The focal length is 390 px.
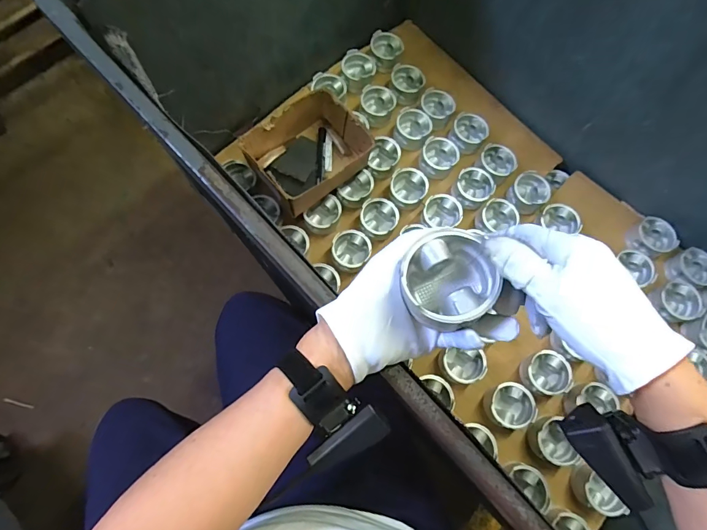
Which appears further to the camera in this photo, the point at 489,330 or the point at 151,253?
the point at 151,253

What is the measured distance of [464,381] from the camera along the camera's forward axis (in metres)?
0.705

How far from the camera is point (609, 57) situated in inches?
27.85

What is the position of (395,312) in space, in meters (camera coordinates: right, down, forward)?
(0.036, 0.040, 0.331)

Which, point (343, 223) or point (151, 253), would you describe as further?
point (151, 253)

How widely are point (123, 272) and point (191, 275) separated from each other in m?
0.184

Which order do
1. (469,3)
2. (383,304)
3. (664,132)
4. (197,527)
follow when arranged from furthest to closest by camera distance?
(469,3)
(664,132)
(383,304)
(197,527)

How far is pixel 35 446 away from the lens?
910 millimetres

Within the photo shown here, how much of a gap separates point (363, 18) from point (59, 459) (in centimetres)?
123.2

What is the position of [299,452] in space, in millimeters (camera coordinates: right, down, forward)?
(-44, 152, 316)

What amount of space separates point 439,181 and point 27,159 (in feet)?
4.026

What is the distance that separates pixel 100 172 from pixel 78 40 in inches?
32.04

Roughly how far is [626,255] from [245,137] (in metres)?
0.788

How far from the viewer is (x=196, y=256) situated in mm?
1084

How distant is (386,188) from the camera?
2.787 ft

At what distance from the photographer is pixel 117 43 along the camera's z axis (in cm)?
48.3

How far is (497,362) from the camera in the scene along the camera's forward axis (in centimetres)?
76.7

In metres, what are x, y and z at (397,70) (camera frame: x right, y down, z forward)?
(0.101, -0.447, 0.896)

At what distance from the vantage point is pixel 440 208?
81.7 cm

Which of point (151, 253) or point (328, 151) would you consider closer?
point (328, 151)

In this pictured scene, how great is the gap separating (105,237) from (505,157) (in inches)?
42.22

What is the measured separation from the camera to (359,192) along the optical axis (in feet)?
2.719

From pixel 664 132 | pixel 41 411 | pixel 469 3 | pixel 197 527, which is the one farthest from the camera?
pixel 41 411
